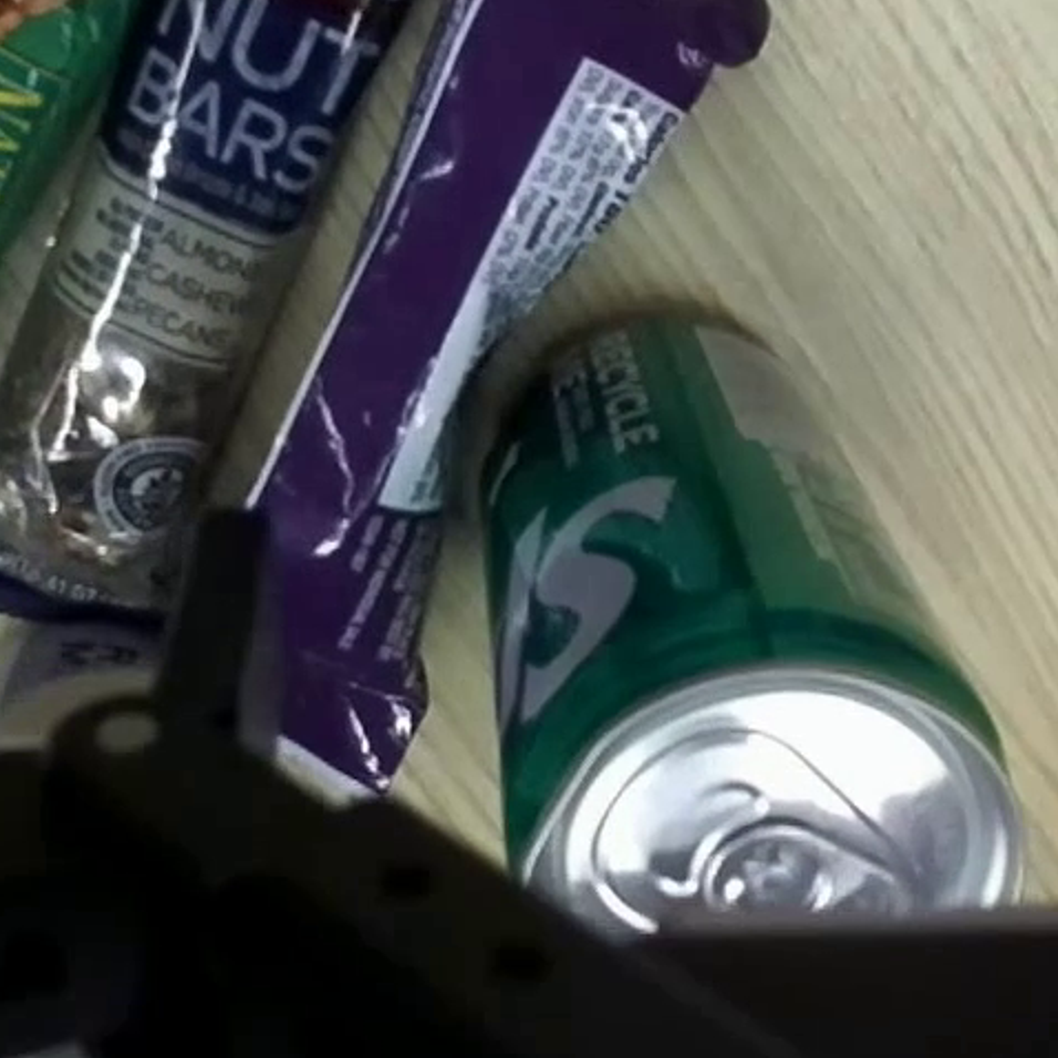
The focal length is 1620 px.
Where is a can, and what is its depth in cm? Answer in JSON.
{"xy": [753, 755], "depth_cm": 17.0}
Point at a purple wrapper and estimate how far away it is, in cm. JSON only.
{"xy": [596, 14], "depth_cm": 22.2}
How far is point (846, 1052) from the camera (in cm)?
8.7
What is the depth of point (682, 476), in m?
0.205
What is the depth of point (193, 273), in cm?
23.6
